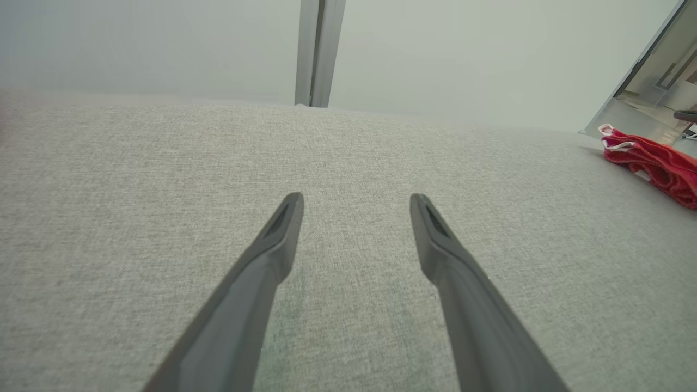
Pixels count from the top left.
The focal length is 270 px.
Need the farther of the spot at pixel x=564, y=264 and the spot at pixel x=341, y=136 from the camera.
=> Looks like the spot at pixel x=341, y=136.
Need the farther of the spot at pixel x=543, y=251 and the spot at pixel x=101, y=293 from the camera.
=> Looks like the spot at pixel x=543, y=251.
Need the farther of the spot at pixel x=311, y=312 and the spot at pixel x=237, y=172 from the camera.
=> Looks like the spot at pixel x=237, y=172.
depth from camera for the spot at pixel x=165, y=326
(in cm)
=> Roughly 10.1 centimeters.
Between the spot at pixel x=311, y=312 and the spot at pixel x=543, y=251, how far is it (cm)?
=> Close to 16.0 centimeters.
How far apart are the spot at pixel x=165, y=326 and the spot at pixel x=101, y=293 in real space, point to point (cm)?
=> 3.2 centimeters or so.
